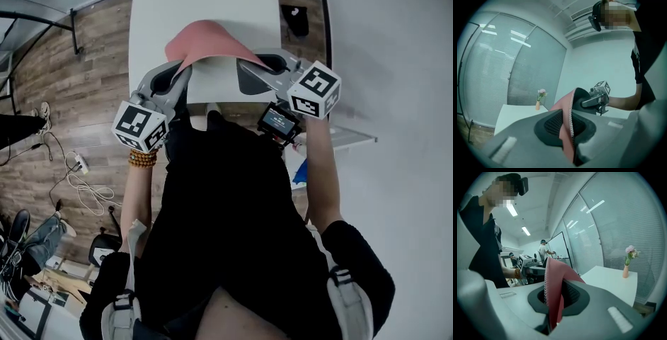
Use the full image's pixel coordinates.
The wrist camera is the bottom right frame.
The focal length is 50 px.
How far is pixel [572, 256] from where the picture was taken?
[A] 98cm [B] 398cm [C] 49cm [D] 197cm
D
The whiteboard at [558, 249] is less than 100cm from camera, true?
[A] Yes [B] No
B
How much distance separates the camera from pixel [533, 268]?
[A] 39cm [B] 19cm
B
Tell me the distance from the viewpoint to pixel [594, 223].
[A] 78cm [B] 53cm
A
